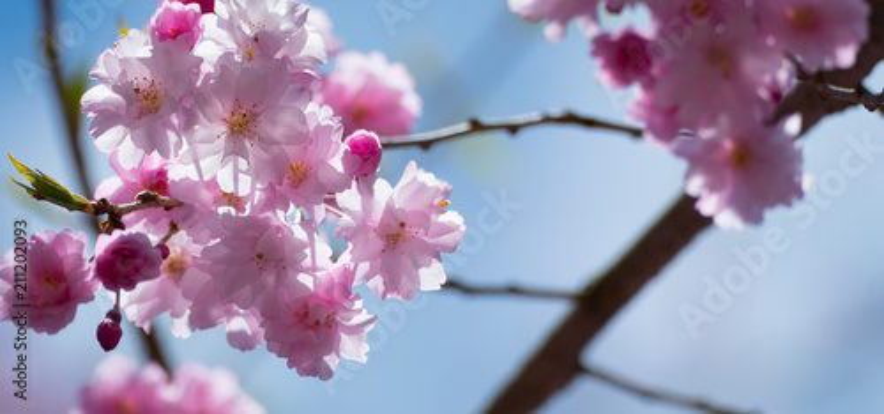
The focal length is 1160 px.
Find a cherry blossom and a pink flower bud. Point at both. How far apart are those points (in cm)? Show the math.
Cherry blossom: pixel (243, 122), depth ≈ 34.7 cm
Pink flower bud: pixel (126, 260), depth ≈ 34.8 cm
Difference in the image plane ≈ 5.4 cm
Depth difference = 34.8 − 34.7 = 0.1 cm
Straight-line distance = √(difference in the image plane² + depth difference²) = √(5.4² + 0.1²) = 5.4 cm
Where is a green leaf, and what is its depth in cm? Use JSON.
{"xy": [48, 188], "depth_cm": 34.6}
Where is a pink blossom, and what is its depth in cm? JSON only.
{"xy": [741, 174], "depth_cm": 32.9}
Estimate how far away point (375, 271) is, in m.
0.367
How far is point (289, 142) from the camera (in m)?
0.341
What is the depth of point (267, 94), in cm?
34.2
